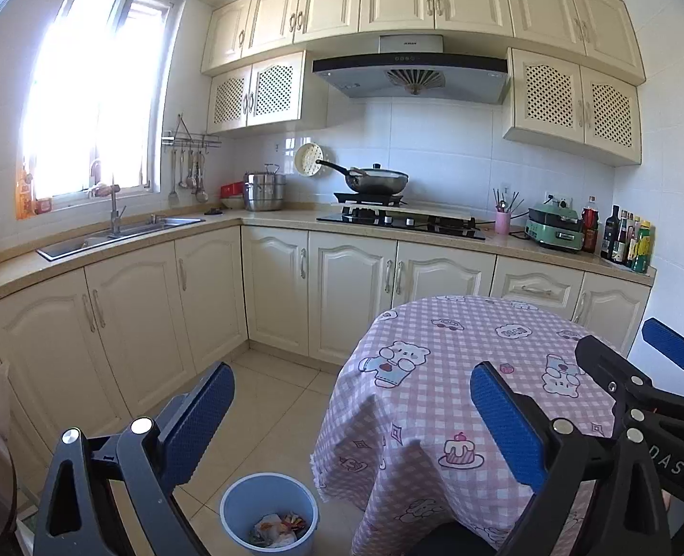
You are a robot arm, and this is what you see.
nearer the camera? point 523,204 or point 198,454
point 198,454
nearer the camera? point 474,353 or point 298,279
point 474,353
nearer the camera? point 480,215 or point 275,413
point 275,413
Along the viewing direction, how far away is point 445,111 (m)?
1.41
